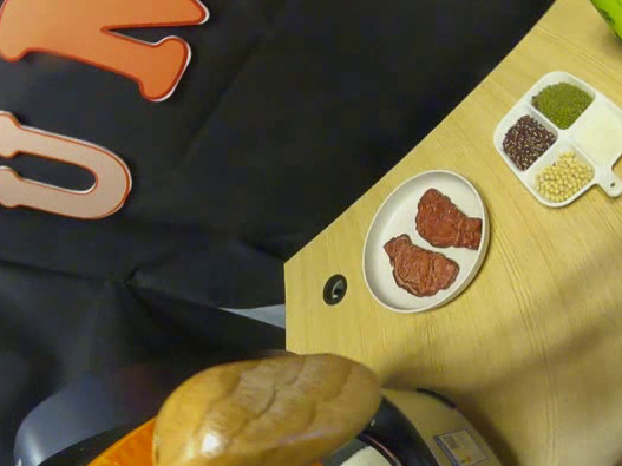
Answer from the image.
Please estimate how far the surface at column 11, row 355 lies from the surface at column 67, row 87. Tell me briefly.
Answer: My estimate is 0.718m.
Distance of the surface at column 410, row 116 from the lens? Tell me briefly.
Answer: Depth: 0.598m.
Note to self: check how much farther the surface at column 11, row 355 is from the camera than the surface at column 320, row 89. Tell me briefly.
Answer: Estimated 0.100m.
